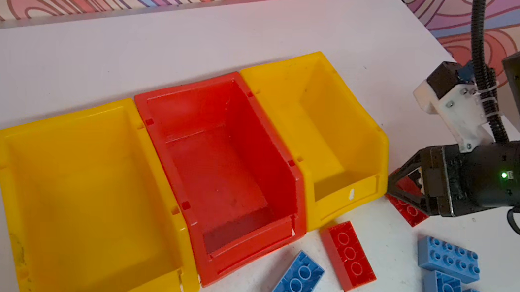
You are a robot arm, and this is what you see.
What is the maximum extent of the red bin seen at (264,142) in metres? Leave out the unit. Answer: 0.182
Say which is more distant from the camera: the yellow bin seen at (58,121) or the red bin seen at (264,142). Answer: red bin
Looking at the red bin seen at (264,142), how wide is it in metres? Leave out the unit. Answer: 0.121
